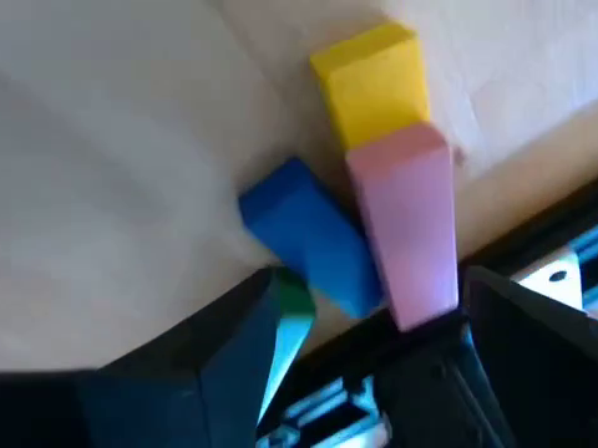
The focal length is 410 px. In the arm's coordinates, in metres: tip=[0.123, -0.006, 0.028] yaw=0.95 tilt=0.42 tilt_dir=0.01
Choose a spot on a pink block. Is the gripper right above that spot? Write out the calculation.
Pink block: pixel (400, 167)
Spot straight below the gripper: (344, 235)
Error right in the image ~ 0.010 m
Error up in the image ~ 0.031 m
Image right, in the arm's axes = (cos(yaw), sin(yaw)) = (cos(0.95), sin(0.95)) = (0.582, 0.813)
Image up, in the arm's axes = (-sin(yaw), cos(yaw)) = (-0.813, 0.582)
Move = error right * image right + error up * image up = 0.010 * (0.582, 0.813) + 0.031 * (-0.813, 0.582) = (-0.019, 0.026) m
Goal = tip + move = (0.123, -0.006) + (-0.019, 0.026) = (0.104, 0.020) m
Length of the move = sqrt((-0.019)**2 + 0.026**2) = 0.032 m
Lined up (within 0.02 m)? 0.032 >= 0.02, so no
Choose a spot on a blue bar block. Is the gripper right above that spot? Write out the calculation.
Blue bar block: pixel (293, 217)
Spot straight below the gripper: (344, 235)
Error right in the image ~ -0.015 m
Error up in the image ~ 0.009 m
Image right, in the arm's axes = (cos(yaw), sin(yaw)) = (cos(0.95), sin(0.95)) = (0.582, 0.813)
Image up, in the arm's axes = (-sin(yaw), cos(yaw)) = (-0.813, 0.582)
Move = error right * image right + error up * image up = -0.015 * (0.582, 0.813) + 0.009 * (-0.813, 0.582) = (-0.016, -0.007) m
Goal = tip + move = (0.123, -0.006) + (-0.016, -0.007) = (0.107, -0.013) m
Length of the move = sqrt((-0.016)**2 + (-0.007)**2) = 0.017 m
Lined up (within 0.02 m)? 0.017 < 0.02, so yes
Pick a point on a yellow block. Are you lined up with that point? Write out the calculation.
Yellow block: pixel (370, 67)
Spot straight below the gripper: (344, 235)
Error right in the image ~ 0.006 m
Error up in the image ~ 0.051 m
Image right, in the arm's axes = (cos(yaw), sin(yaw)) = (cos(0.95), sin(0.95)) = (0.582, 0.813)
Image up, in the arm's axes = (-sin(yaw), cos(yaw)) = (-0.813, 0.582)
Move = error right * image right + error up * image up = 0.006 * (0.582, 0.813) + 0.051 * (-0.813, 0.582) = (-0.038, 0.035) m
Goal = tip + move = (0.123, -0.006) + (-0.038, 0.035) = (0.085, 0.029) m
Length of the move = sqrt((-0.038)**2 + 0.035**2) = 0.052 m
Lined up (within 0.02 m)? 0.052 >= 0.02, so no
